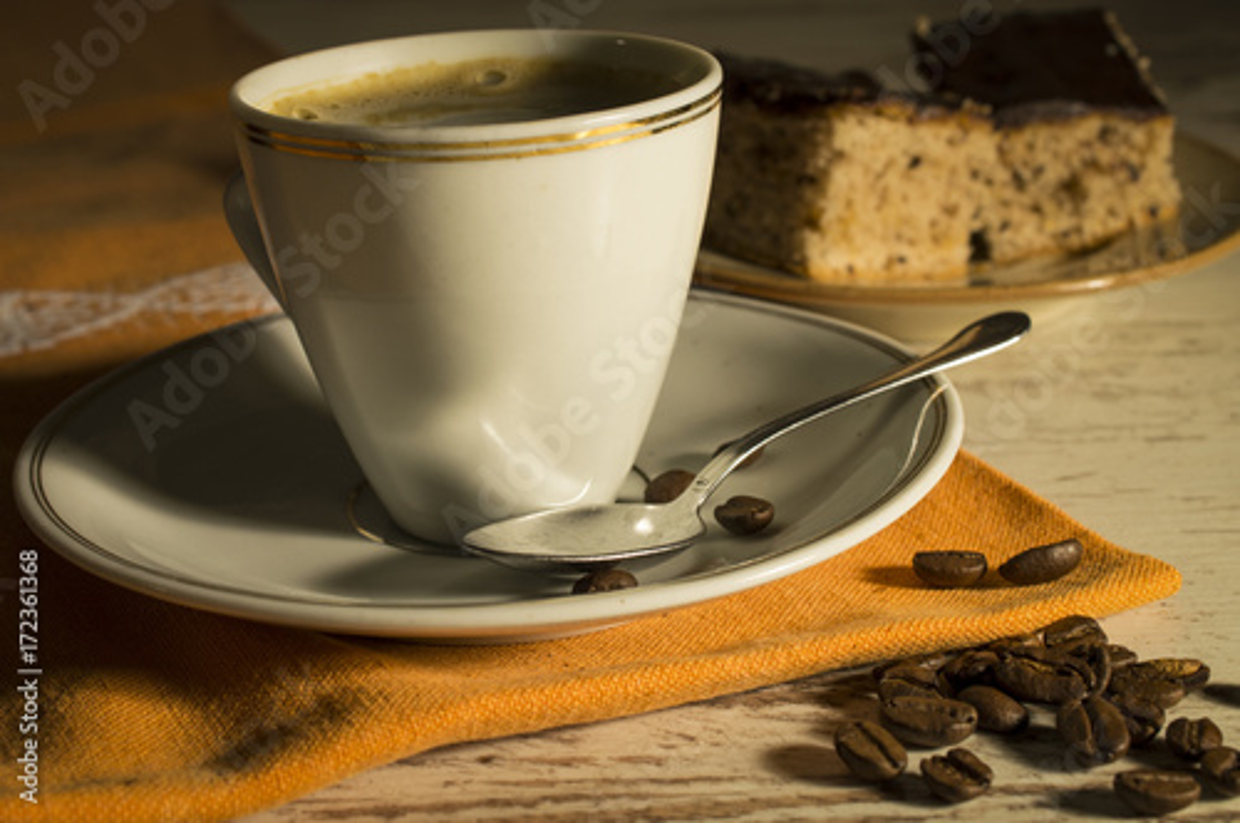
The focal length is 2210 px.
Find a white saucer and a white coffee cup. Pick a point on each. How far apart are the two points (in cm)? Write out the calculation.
White saucer: pixel (283, 482), depth: about 30.6 cm
White coffee cup: pixel (484, 268), depth: about 27.0 cm
Difference in the image plane: about 4.0 cm
Depth difference = 30.6 - 27.0 = 3.6 cm
Total distance = sqrt(difference in the image plane^2 + depth difference^2) = sqrt(4.0^2 + 3.6^2) = 5.4 cm
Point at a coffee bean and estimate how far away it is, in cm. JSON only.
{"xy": [1040, 677], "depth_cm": 26.3}
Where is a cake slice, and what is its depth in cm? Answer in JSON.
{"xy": [846, 177], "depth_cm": 39.4}
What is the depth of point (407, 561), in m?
0.287
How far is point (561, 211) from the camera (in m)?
0.268
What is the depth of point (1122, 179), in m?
0.418
